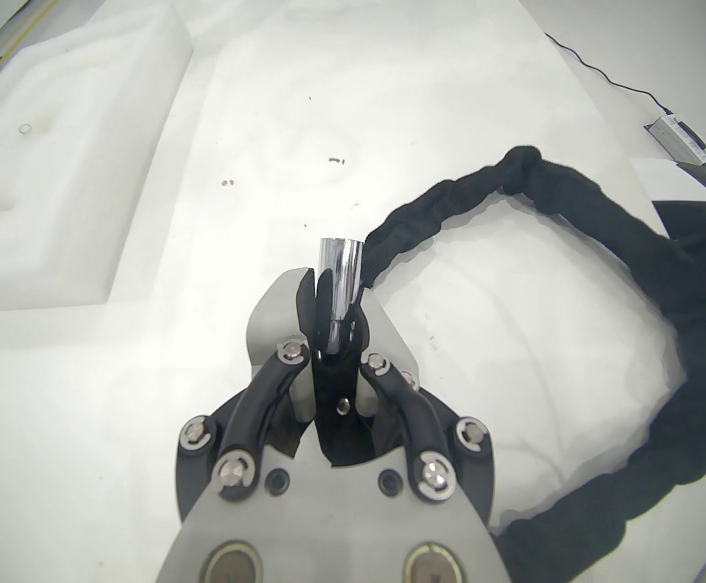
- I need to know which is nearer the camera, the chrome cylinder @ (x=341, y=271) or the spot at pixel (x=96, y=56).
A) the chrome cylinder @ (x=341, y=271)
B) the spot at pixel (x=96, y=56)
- A)
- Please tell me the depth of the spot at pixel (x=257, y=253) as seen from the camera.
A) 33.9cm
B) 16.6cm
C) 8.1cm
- B)
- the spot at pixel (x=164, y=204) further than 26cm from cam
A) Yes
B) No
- B)
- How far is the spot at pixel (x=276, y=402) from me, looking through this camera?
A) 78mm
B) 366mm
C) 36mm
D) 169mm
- A)
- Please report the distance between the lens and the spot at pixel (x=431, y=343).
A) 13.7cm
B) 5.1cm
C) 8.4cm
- A)
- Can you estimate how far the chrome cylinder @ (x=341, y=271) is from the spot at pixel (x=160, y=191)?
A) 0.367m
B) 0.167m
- B)
